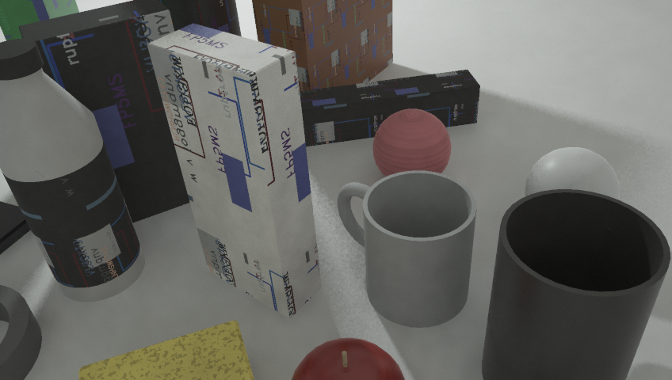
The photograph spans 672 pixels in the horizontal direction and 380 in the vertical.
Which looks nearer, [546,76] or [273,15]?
[273,15]

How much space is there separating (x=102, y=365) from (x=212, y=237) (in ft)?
0.370

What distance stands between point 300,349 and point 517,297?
0.158 meters

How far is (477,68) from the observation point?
2.281 feet

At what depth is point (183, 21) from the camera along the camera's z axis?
57.8 cm

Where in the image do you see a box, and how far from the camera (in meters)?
(383,100), 0.566 meters

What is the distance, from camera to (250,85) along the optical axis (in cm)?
30.3

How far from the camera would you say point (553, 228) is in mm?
339

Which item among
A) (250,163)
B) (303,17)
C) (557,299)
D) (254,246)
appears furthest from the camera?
(303,17)

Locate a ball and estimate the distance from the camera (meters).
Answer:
(411, 143), 0.477 meters

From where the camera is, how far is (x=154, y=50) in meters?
0.341

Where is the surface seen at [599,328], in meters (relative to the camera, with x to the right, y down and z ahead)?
(0.123, 0.065, 0.277)

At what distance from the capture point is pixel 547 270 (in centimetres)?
36.0

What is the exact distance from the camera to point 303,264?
40.1cm

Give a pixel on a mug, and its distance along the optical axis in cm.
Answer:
(410,264), 36.4 cm

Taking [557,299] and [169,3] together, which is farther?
[169,3]

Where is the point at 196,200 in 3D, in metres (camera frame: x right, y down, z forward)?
(-0.095, 0.007, 0.405)

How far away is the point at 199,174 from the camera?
1.259 feet

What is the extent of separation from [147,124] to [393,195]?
0.203 meters

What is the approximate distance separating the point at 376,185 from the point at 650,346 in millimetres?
200
